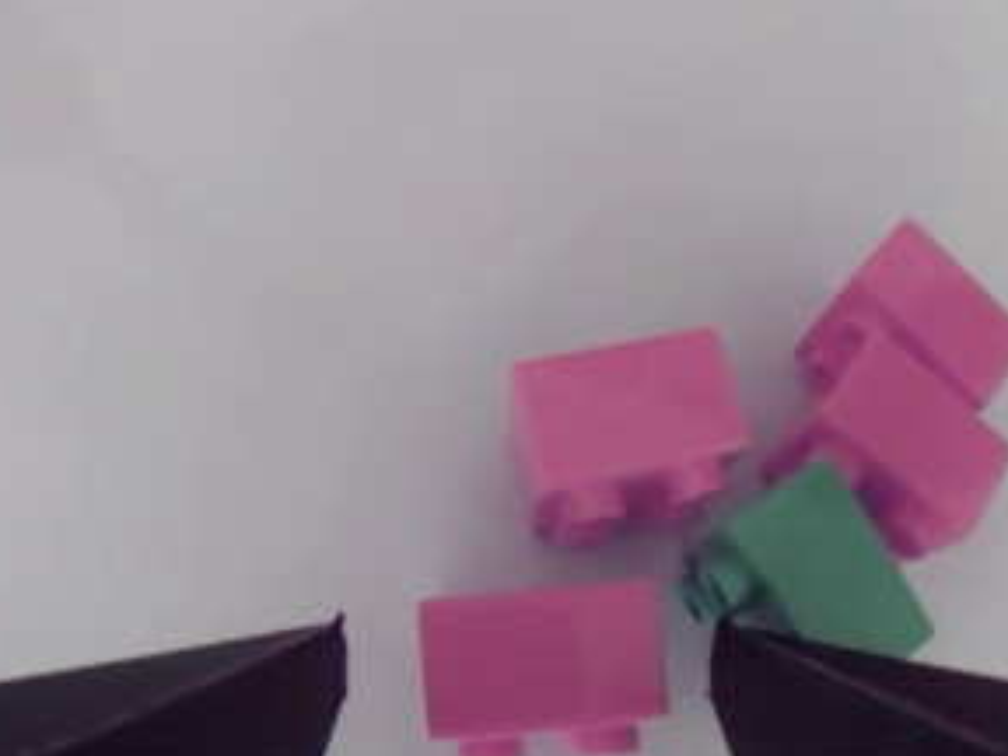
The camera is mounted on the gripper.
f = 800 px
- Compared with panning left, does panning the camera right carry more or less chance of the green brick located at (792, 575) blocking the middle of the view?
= more
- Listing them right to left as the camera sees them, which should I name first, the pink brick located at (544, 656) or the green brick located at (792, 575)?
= the green brick
